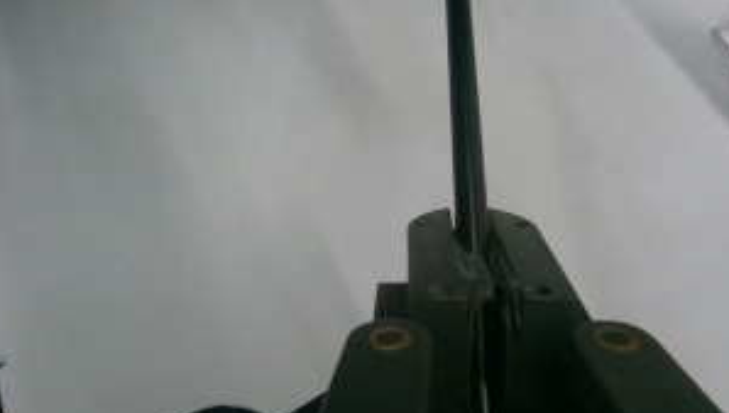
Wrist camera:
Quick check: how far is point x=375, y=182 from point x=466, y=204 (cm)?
about 9.8 centimeters
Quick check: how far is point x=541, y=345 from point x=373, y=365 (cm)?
about 2.6 centimeters
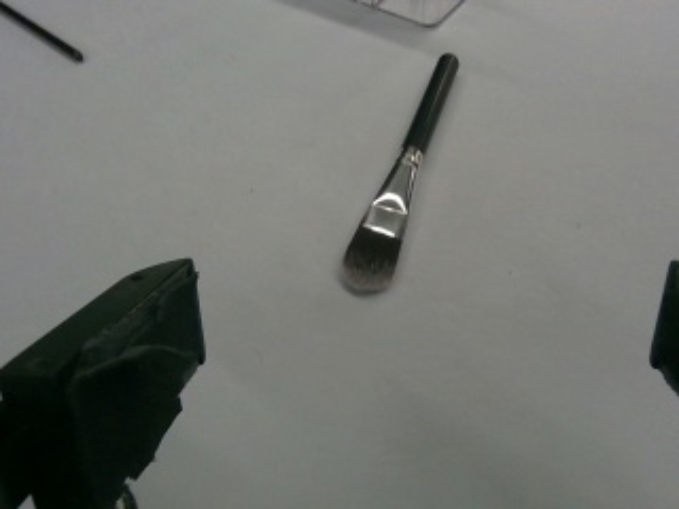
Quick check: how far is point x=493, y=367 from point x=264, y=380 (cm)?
about 8.2 centimeters
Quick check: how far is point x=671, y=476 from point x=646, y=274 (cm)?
about 7.4 centimeters
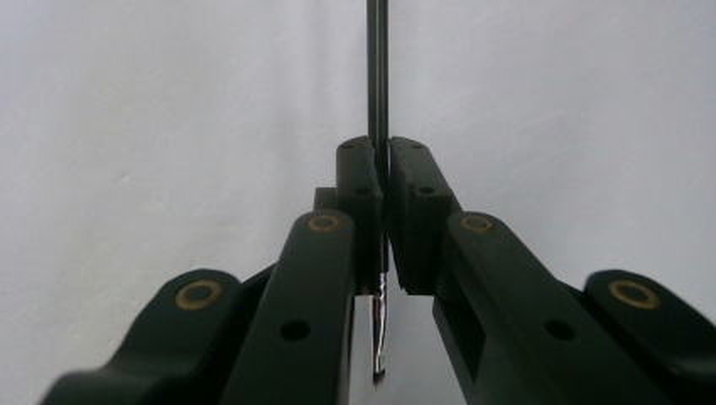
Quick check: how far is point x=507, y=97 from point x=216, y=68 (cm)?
about 11.2 centimeters
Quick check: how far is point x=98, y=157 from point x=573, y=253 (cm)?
about 18.3 centimeters
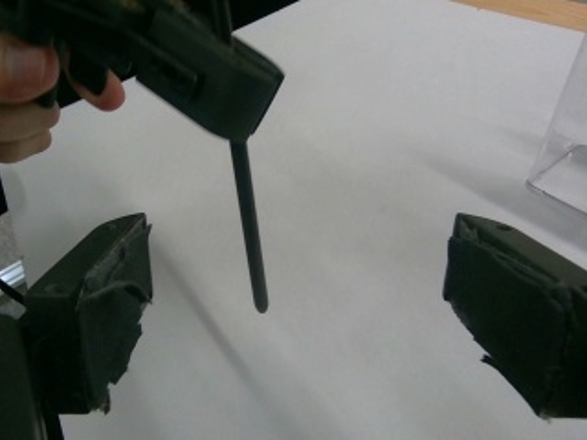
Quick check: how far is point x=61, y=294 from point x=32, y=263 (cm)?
about 26.6 centimeters
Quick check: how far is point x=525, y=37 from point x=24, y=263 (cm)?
about 47.0 centimeters
